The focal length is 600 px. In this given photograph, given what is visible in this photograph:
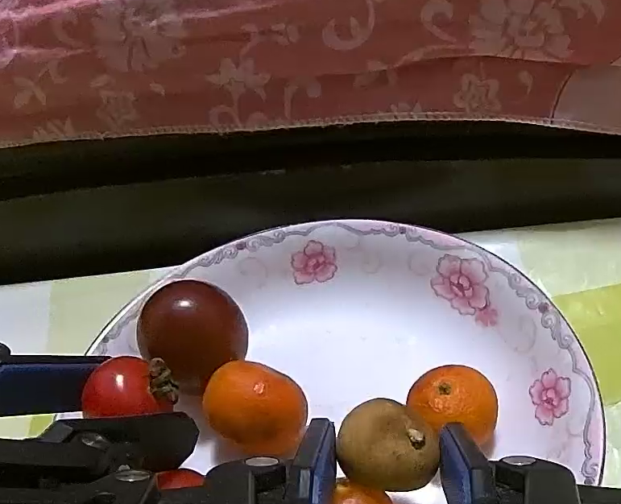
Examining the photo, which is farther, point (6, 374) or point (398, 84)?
point (398, 84)

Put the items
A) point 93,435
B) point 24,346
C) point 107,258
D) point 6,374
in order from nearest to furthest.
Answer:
1. point 93,435
2. point 6,374
3. point 24,346
4. point 107,258

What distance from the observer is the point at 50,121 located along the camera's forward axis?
27.0 centimetres

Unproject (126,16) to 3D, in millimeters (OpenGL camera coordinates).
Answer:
(-84, 104, -243)

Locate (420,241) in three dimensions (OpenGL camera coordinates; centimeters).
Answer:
(4.4, 0.4, -23.6)

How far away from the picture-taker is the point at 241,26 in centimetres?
24.4

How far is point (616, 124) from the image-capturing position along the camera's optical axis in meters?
0.241

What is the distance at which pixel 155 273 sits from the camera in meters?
0.282

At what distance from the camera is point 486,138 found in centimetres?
25.8

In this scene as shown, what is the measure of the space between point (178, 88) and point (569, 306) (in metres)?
0.198

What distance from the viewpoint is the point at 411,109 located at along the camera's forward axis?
0.251 meters

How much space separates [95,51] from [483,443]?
0.230 meters

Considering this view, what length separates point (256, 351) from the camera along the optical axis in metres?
0.238

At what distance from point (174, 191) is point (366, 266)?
3.91 inches

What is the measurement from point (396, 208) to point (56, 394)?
16.9cm

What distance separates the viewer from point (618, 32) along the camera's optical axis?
22.2 centimetres

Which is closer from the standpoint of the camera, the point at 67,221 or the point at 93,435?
the point at 93,435
